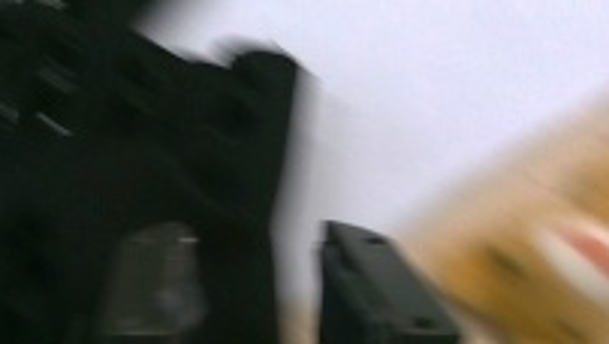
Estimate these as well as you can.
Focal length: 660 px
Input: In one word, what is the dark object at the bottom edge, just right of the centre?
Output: Gripper
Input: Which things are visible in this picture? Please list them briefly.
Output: A large black shape, dark gripper fingers, a white surface, a tan-brown area, and a red and white item.
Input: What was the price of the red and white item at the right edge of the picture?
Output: The photo cannot show that.
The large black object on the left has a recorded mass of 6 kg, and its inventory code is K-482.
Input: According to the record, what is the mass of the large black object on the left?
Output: 6 kg
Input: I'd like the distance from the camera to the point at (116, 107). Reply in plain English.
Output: Its depth is about 0.211 meters.
